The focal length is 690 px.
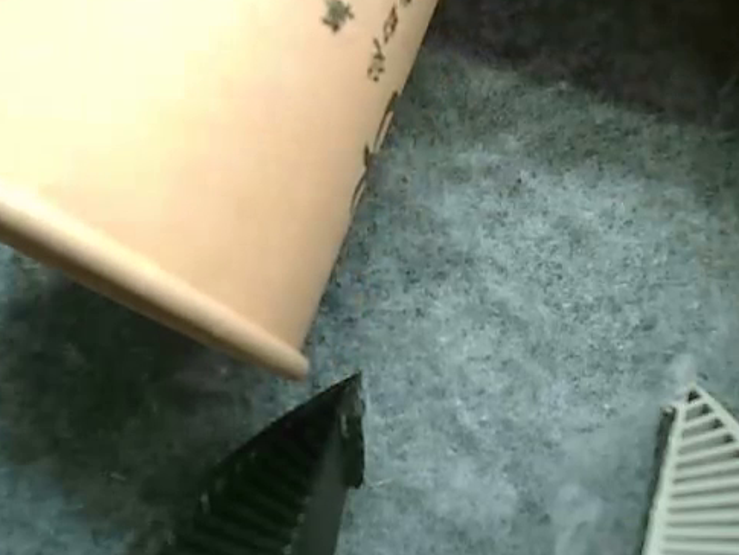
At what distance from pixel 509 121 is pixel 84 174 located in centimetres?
9.3

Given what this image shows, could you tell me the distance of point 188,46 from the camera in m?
0.081

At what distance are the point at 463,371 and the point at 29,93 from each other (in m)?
0.091

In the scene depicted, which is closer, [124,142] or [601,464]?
[124,142]

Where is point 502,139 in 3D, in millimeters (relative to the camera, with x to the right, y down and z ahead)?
(28, -29, 143)

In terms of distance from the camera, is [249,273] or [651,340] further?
[651,340]

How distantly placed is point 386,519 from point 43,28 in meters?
0.100

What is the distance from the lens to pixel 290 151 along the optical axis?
0.293 ft

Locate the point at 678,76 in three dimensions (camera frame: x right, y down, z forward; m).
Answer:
(0.066, -0.043, 0.146)

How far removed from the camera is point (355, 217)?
140 millimetres

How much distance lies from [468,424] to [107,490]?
7.0 centimetres

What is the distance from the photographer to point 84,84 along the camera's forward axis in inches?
3.00

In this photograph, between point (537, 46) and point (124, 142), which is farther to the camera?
point (537, 46)

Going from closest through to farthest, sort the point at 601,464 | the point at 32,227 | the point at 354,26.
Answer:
the point at 32,227
the point at 354,26
the point at 601,464

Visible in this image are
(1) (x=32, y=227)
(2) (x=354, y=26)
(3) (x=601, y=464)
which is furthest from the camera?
(3) (x=601, y=464)

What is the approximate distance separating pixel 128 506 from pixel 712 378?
0.118 meters

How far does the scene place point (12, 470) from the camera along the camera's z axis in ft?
0.434

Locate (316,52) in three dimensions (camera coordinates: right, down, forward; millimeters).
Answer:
(-7, -29, 91)

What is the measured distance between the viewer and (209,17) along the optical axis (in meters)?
0.083

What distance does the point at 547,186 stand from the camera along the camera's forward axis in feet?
0.465

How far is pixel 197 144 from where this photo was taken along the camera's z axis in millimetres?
81

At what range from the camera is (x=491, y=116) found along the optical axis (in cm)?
14.3

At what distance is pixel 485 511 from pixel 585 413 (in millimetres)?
28
